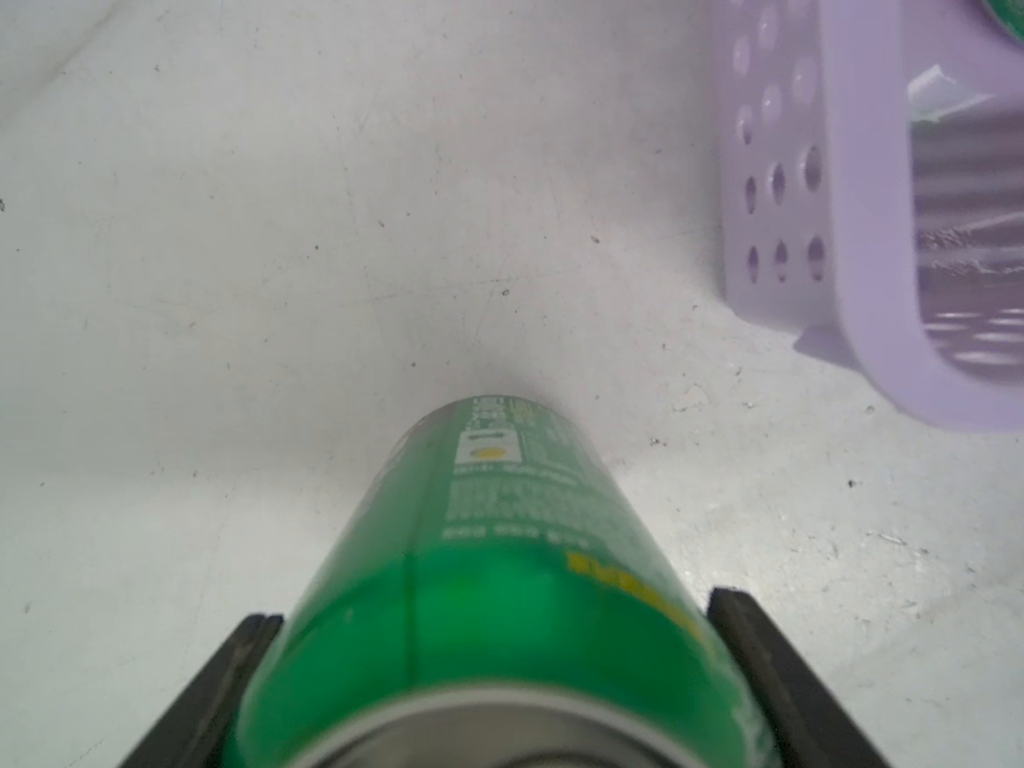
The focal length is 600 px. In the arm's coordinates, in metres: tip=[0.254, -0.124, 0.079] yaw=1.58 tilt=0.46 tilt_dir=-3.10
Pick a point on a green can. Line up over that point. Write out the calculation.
Green can: pixel (492, 598)
Going straight down, the gripper lands at: (464, 493)
Offset right in the picture ≈ 0.004 m
Offset up in the picture ≈ 0.023 m (as if seen from straight overhead; perspective puts the point's pixel below the landing spot)
Picture right, in the arm's axes = (cos(yaw), sin(yaw)) = (cos(1.58), sin(1.58)) = (-0.009, 1.000)
Picture up, in the arm's axes = (-sin(yaw), cos(yaw)) = (-1.000, -0.009)
Move = offset right × picture right + offset up × picture up = 0.004 × (-0.009, 1.000) + 0.023 × (-1.000, -0.009) = (-0.023, 0.004) m
Target = tip + move = (0.254, -0.124) + (-0.023, 0.004) = (0.231, -0.120) m
Distance to move = √((-0.023)² + 0.004²) = 0.023 m
Lined up before moving (within 0.02 m)? 0.023 ≥ 0.02, so no
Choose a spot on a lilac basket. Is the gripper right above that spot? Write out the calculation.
Lilac basket: pixel (1005, 256)
Going straight down, the gripper lands at: (464, 493)
Offset right in the picture ≈ 0.138 m
Offset up in the picture ≈ 0.060 m
Picture right, in the arm's axes = (cos(yaw), sin(yaw)) = (cos(1.58), sin(1.58)) = (-0.009, 1.000)
Picture up, in the arm's axes = (-sin(yaw), cos(yaw)) = (-1.000, -0.009)
Move = offset right × picture right + offset up × picture up = 0.138 × (-0.009, 1.000) + 0.060 × (-1.000, -0.009) = (-0.061, 0.137) m
Target = tip + move = (0.254, -0.124) + (-0.061, 0.137) = (0.193, 0.013) m
Distance to move = √((-0.061)² + 0.137²) = 0.150 m
Lined up (within 0.02 m)? 0.150 ≥ 0.02, so no
